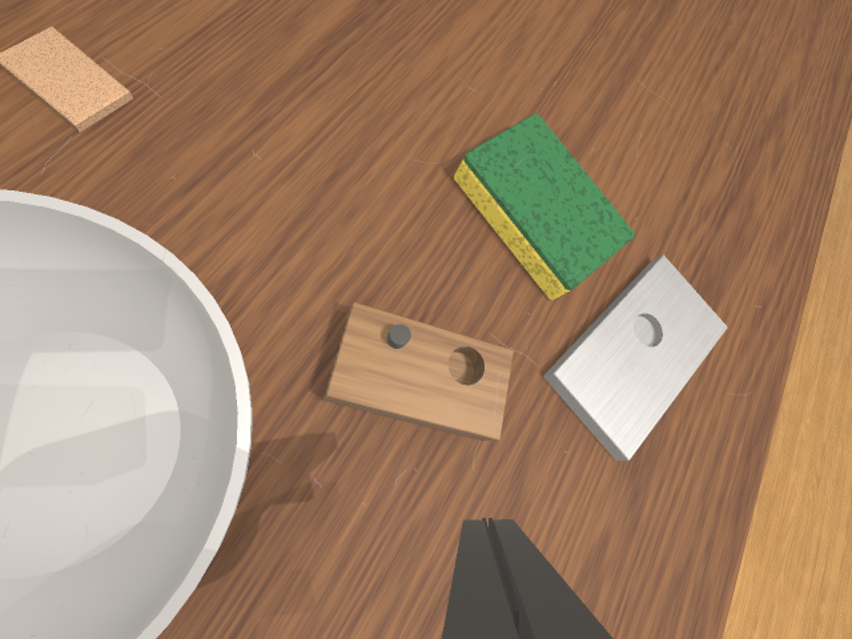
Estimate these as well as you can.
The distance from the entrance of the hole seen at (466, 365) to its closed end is 0.015 metres.
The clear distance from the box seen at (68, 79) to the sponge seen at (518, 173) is 0.185 metres.
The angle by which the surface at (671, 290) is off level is 0 degrees.
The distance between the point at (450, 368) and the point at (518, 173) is 0.126 metres.
